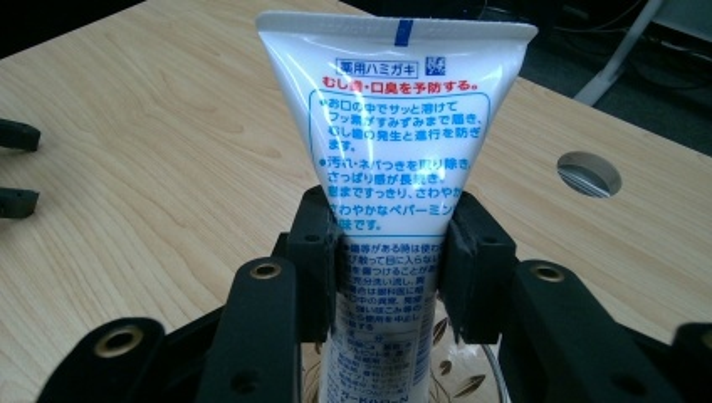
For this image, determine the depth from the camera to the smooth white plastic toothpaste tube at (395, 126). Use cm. Close to 8.2cm.
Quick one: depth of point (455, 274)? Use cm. Point (455, 274) sits about 8.3cm away.
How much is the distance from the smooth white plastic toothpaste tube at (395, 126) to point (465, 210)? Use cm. The distance is about 2.7cm.
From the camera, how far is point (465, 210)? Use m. 0.089m, roughly.
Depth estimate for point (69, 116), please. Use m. Approximately 0.346m.
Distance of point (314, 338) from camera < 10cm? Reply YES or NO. YES
